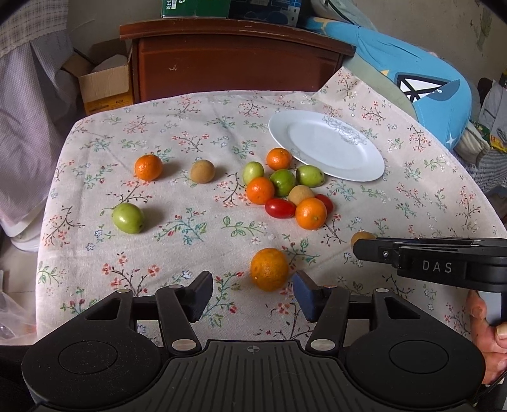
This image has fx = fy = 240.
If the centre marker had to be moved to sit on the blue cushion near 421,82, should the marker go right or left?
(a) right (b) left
(a) right
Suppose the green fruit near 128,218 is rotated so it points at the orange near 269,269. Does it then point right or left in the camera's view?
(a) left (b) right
(b) right
